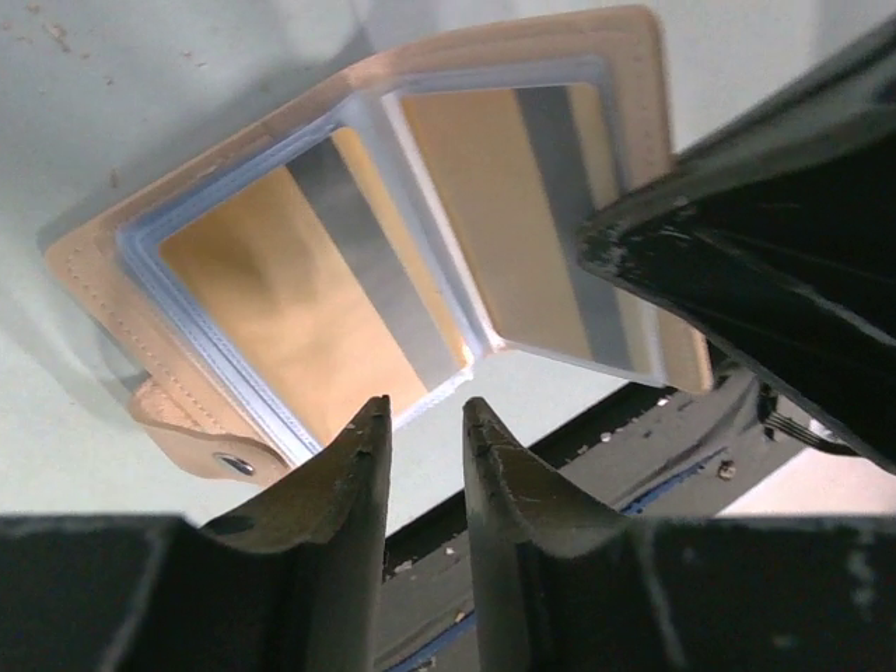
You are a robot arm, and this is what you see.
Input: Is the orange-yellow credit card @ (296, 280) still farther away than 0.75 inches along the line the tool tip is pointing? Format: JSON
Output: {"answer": true}
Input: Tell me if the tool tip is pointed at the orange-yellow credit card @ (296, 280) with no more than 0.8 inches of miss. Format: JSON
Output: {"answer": false}
